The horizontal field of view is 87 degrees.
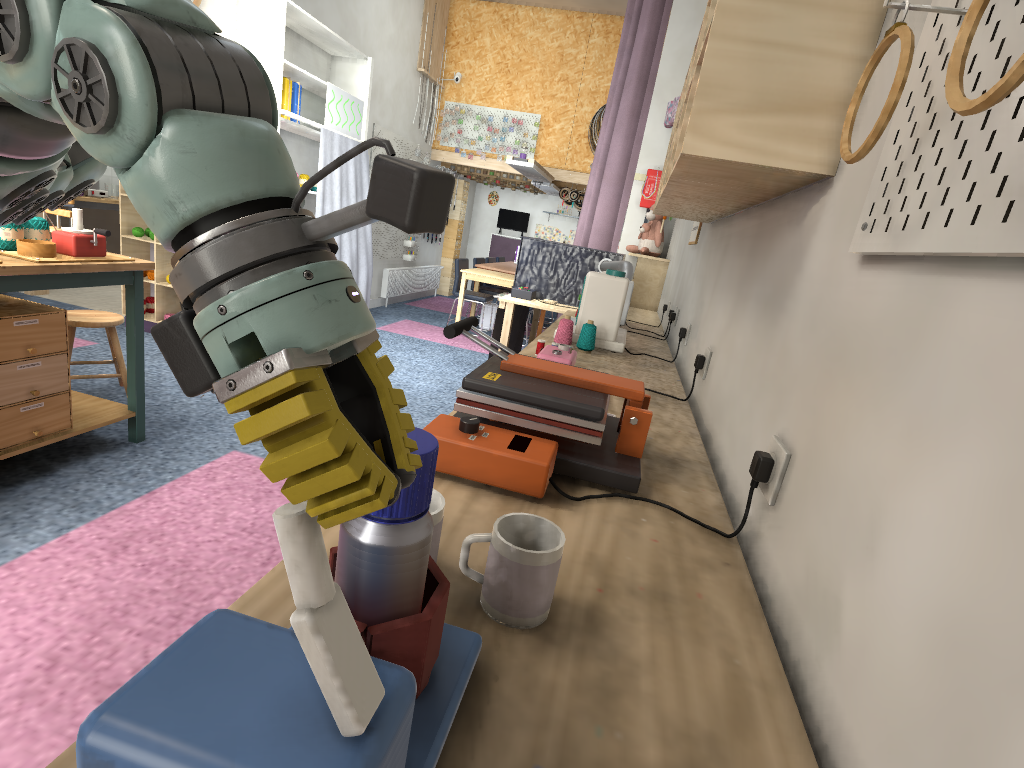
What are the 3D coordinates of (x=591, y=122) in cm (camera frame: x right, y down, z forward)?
(104.0, -342.1, 709.9)

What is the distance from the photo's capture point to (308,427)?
0.219m

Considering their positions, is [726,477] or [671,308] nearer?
[726,477]

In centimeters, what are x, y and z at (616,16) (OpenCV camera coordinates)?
(130.1, -457.6, 675.8)

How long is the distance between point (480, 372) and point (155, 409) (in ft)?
8.801

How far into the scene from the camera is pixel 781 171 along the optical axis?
88.8 centimetres

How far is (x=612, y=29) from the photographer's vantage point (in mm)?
6800

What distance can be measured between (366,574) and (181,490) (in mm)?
2245

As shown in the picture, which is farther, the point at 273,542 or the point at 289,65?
the point at 289,65

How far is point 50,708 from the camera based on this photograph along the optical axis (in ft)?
4.188

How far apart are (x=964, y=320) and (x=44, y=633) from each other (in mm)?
2065

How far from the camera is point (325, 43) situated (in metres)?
4.615

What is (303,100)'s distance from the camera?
4.724m

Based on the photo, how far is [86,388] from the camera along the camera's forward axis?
119.74 inches

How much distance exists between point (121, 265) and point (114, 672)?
159.3cm

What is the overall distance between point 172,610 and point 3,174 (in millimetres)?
1723

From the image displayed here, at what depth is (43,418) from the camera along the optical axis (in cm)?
211.6

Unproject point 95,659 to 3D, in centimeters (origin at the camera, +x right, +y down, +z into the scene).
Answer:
(-109.0, 72.1, 142.1)

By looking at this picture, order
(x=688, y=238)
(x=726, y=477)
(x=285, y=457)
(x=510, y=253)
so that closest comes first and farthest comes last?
(x=285, y=457) → (x=726, y=477) → (x=688, y=238) → (x=510, y=253)

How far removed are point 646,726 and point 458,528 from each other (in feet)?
1.127

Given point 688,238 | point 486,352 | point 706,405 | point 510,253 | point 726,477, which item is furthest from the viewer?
point 510,253

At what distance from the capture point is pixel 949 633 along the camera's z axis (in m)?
0.389

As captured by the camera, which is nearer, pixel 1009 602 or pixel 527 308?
pixel 1009 602
